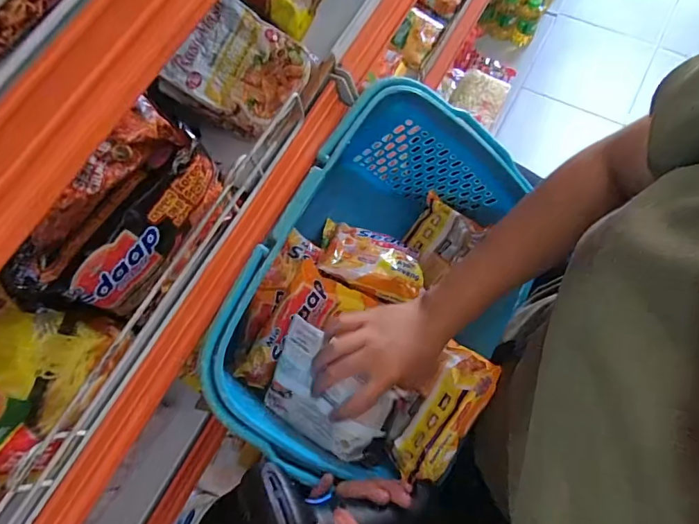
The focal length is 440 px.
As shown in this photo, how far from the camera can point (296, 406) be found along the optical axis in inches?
18.11

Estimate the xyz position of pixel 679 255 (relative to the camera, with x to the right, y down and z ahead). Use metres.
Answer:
(0.158, -0.003, 0.201)

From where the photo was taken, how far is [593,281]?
0.254m

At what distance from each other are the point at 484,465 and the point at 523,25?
3.620 ft

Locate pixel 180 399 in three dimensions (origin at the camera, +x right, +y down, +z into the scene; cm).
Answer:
(-20.5, 16.7, 54.1)

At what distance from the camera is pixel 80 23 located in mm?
190

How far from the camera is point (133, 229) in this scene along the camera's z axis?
0.275 metres

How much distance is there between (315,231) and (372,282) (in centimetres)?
21.6

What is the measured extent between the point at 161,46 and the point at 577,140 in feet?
4.570

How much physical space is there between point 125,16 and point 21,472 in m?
0.273

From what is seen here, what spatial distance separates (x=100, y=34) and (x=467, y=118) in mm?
369

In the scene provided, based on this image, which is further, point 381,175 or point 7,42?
point 381,175

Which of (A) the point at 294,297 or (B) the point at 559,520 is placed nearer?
(B) the point at 559,520

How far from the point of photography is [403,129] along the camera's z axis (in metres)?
0.518

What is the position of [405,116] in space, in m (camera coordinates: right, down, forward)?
(0.064, -0.165, 0.492)

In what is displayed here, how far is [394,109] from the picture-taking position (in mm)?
479

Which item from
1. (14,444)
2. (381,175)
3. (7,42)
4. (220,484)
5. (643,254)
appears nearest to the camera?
(7,42)

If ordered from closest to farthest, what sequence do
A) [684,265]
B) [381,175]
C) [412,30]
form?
[684,265]
[381,175]
[412,30]

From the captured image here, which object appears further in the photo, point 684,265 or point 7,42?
point 684,265

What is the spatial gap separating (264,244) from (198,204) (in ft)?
0.300

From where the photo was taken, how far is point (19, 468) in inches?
10.99

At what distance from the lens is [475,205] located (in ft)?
1.891

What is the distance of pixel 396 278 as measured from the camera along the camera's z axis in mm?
548
